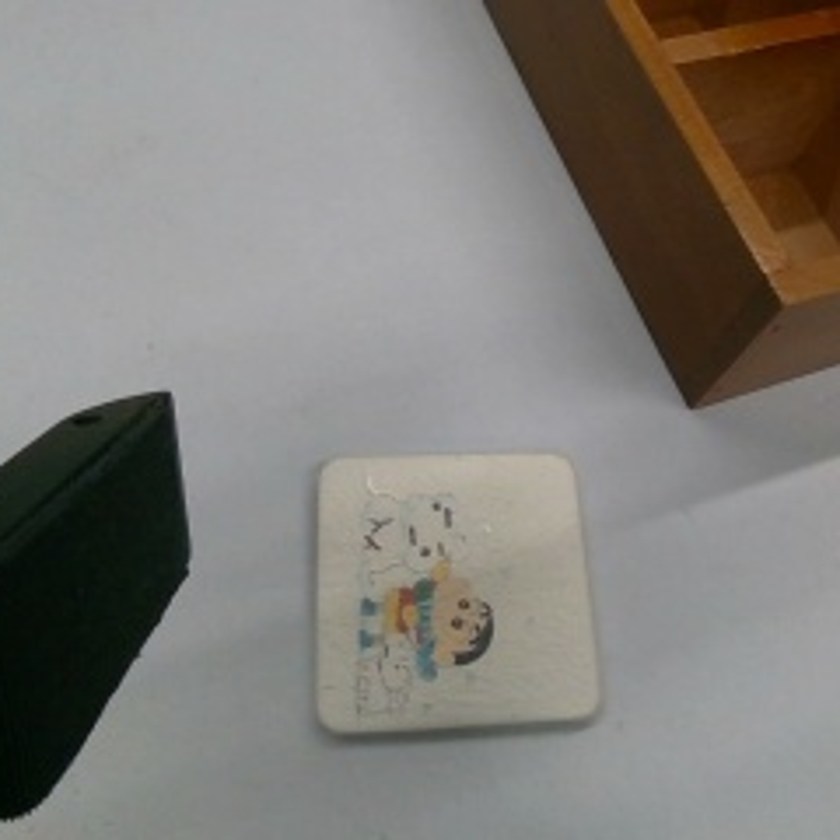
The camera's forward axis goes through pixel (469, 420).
Output the position of the small white card relative to the camera: x, y, z in cm, axes x right, y forward, z up. -> [-0.3, 16.1, -3.9]
